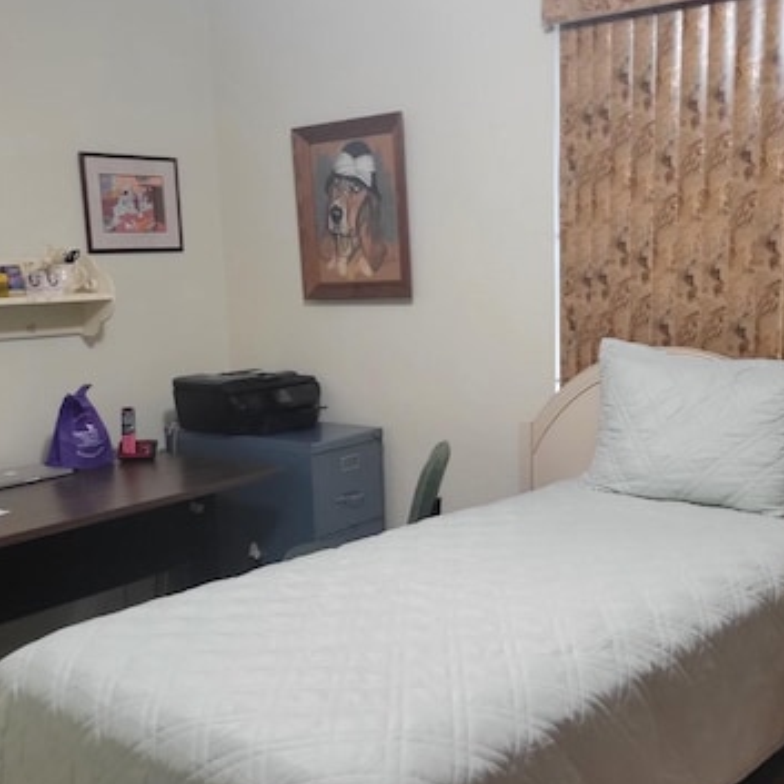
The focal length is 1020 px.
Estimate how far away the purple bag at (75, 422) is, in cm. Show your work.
Opposite edges: (83, 384), (83, 470)
Actual size ~ 28.1 cm
Size in pixels = 470 - 384 = 86 px
Distance = focal length * actual size / size in pixels = 1020 * 28.1 / 86 = 333.3 cm
